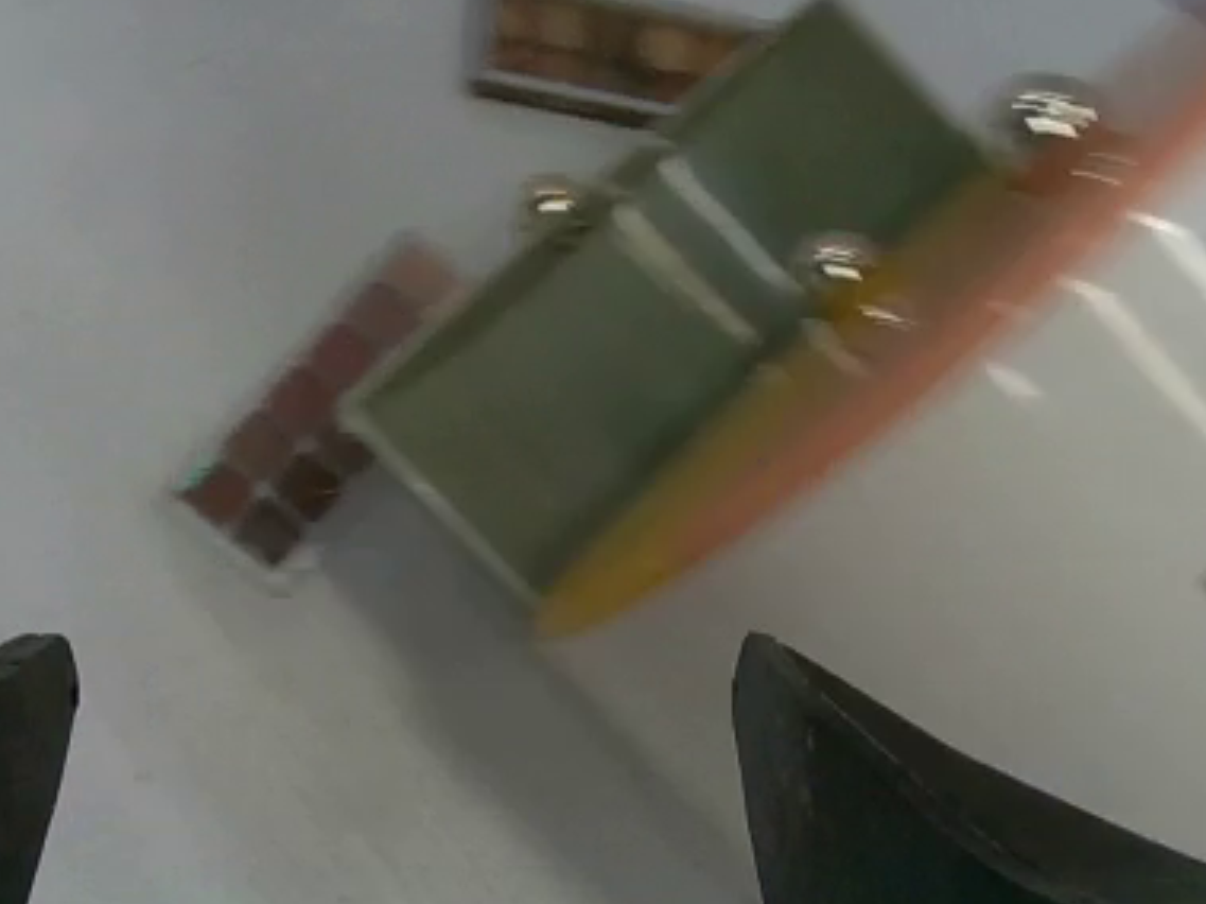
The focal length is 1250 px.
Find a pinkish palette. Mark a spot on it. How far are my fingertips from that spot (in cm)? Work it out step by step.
Where the fingertips would meet: at (400, 667), depth ≈ 14.9 cm
Pinkish palette: at (316, 440), depth ≈ 39.4 cm
Ahead = object depth - fingertip depth = 39.4 - 14.9 = 24.5 cm
Right of the fingertips ≈ -3.7 cm
Down from the fingertips ≈ -4.4 cm
Straight-line distance = sqrt(ahead^2 + right^2 + down^2) = sqrt(24.5^2 + (-3.7)^2 + (-4.4)^2) = 25.2 cm
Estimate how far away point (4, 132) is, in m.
0.40
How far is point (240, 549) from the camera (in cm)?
38.6
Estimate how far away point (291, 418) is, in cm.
39.5
